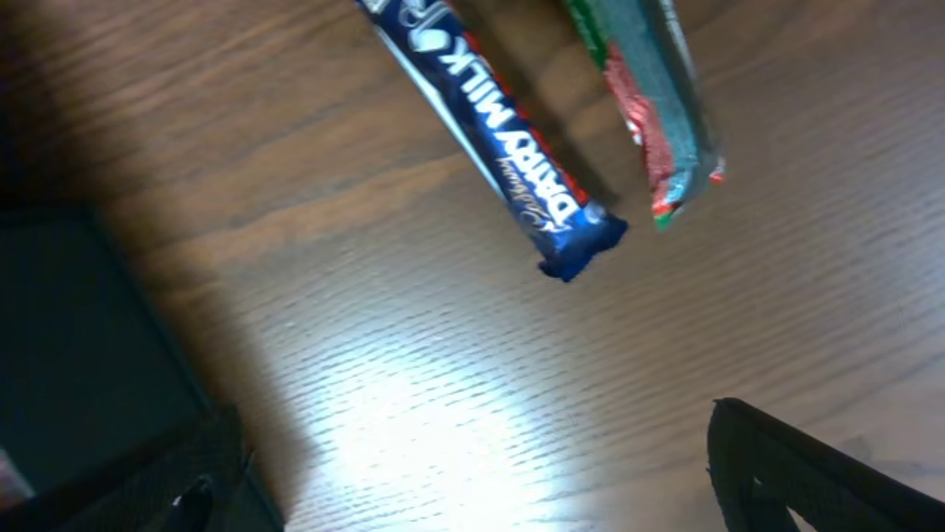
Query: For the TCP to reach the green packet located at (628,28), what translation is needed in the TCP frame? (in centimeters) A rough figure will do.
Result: 5 centimeters right, 8 centimeters up and 11 centimeters forward
